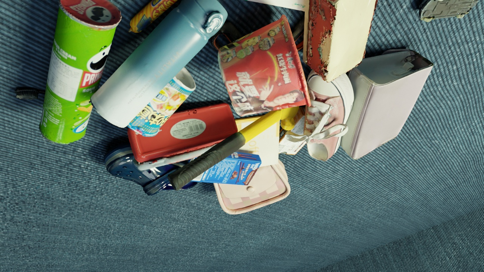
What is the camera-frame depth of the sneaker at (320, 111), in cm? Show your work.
Edges: (344, 73), (311, 157)
True span across the view ~ 17.5 cm
Span in the image = sqrt((344 - 311)**2 + (157 - 73)**2) = 90 px
Focal length ~ 350 px
Distance from the camera = focal length * true span / span in the image = 350 * 17.5 / 90 = 68.1 cm
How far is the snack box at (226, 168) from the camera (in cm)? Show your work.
Edges: (191, 181), (260, 159)
True span across the view ~ 16.1 cm
Span in the image = sqrt((260 - 191)**2 + (181 - 159)**2) = 72 px
Distance from the camera = focal length * true span / span in the image = 350 * 16.1 / 72 = 78.3 cm
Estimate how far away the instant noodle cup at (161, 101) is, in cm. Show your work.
Edges: (191, 76), (137, 133)
True span across the view ~ 12.8 cm
Span in the image = sqrt((191 - 137)**2 + (133 - 76)**2) = 79 px
Distance from the camera = focal length * true span / span in the image = 350 * 12.8 / 79 = 56.7 cm
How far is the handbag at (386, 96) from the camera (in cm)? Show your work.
Edges: (405, 48), (351, 157)
True span across the view ~ 24.6 cm
Span in the image = sqrt((405 - 351)**2 + (157 - 48)**2) = 122 px
Distance from the camera = focal length * true span / span in the image = 350 * 24.6 / 122 = 70.6 cm
